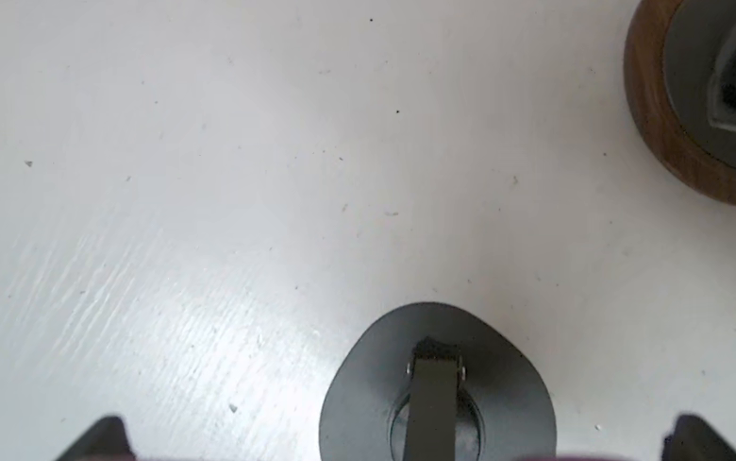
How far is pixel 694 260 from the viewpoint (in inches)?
9.01

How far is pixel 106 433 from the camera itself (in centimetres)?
9.9

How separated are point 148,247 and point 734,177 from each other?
219 mm

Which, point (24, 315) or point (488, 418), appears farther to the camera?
point (24, 315)

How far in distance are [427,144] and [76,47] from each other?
149mm

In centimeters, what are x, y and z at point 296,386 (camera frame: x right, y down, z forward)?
(-2.6, 5.2, 25.5)

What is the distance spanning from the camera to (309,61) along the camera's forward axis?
24.2cm

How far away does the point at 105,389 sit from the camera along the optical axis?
0.876 feet

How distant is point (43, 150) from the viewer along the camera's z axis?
264 millimetres

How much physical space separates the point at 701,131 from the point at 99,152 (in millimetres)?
229

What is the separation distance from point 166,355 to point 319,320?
6.1cm

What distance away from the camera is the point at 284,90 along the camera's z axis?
245mm

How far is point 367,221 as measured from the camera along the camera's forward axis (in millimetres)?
245

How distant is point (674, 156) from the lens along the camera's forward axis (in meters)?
0.220

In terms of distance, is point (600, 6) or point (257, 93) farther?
point (257, 93)

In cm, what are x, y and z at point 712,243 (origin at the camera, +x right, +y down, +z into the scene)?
(12.4, 0.3, 22.7)

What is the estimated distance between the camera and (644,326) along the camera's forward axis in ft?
0.767

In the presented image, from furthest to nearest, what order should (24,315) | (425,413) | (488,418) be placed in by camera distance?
(24,315)
(488,418)
(425,413)

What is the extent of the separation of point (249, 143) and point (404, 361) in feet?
0.316

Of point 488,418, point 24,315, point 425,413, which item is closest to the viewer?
point 425,413

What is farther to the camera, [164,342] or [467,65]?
[164,342]

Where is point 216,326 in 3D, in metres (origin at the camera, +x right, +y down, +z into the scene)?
(-0.057, 0.032, 0.258)

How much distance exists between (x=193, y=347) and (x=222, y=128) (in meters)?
0.079
